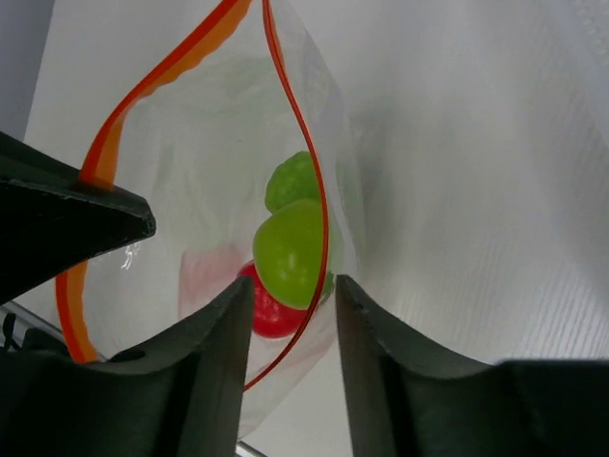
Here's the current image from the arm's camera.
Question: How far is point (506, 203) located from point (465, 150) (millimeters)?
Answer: 57 millimetres

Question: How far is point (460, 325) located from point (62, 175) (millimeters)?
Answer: 307 millimetres

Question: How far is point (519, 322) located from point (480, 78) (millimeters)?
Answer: 209 millimetres

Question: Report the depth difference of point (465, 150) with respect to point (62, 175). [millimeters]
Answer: 197 millimetres

